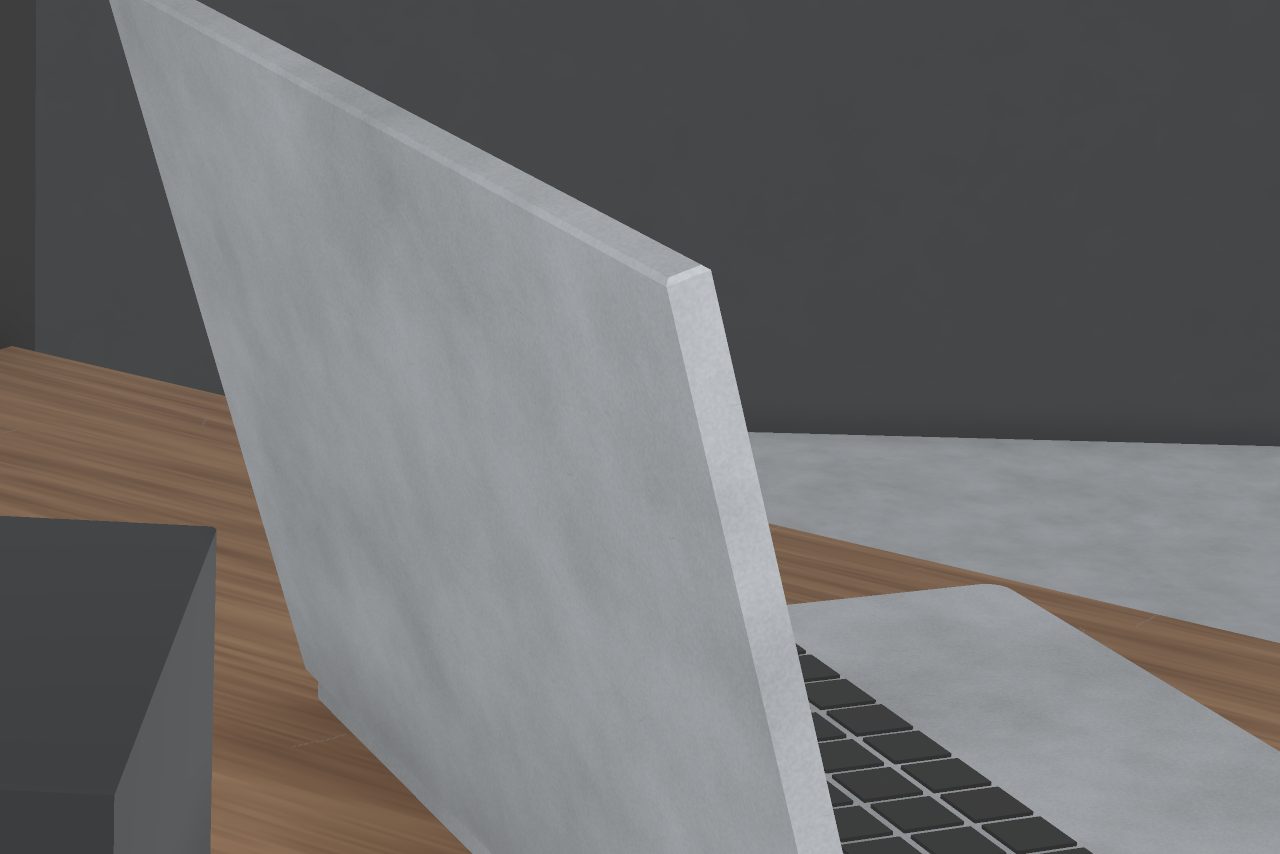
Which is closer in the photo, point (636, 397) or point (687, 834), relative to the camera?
point (636, 397)

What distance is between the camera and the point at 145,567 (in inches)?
27.38

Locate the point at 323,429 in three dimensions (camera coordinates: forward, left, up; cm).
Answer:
(74.9, 7.2, -0.1)

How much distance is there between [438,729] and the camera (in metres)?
0.754

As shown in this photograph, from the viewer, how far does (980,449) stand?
3.477 m

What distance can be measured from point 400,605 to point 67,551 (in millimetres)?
81

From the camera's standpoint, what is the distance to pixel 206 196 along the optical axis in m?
0.769

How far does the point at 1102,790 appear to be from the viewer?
79.6 cm

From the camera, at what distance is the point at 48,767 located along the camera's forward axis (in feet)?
1.930

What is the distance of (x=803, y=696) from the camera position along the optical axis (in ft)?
1.808

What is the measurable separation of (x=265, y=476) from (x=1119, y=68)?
8.831 ft

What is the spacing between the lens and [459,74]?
3.357 m

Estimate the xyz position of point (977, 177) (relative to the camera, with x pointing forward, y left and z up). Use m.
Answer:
(3.437, -0.351, 0.259)

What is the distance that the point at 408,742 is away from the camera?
78.5 cm

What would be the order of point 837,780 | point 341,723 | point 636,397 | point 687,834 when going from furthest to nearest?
point 341,723 → point 837,780 → point 687,834 → point 636,397

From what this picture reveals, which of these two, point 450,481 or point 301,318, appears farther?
point 301,318

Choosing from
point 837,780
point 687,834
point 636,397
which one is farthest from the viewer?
point 837,780

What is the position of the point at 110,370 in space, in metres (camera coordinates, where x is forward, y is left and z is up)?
(1.151, 0.184, 0.020)

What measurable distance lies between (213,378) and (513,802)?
2.741 meters

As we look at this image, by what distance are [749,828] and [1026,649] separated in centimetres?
32.4

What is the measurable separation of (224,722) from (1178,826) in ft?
0.792

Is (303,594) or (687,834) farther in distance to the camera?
(303,594)

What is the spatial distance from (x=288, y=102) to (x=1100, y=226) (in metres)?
2.845
